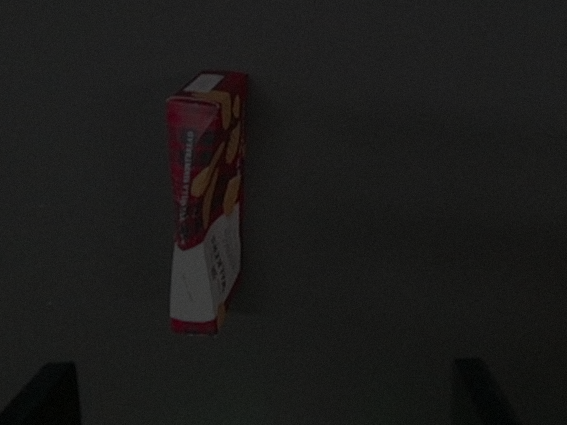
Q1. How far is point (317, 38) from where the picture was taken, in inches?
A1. roughly 21.5 in

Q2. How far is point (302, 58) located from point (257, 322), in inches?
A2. roughly 11.0 in

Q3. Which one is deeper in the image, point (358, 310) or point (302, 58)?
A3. point (358, 310)

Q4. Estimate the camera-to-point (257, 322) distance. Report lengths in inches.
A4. roughly 26.6 in

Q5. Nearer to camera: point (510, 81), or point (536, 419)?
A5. point (510, 81)

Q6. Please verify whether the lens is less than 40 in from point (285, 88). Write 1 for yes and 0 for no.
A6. 1

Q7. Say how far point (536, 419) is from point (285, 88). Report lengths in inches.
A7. roughly 17.3 in

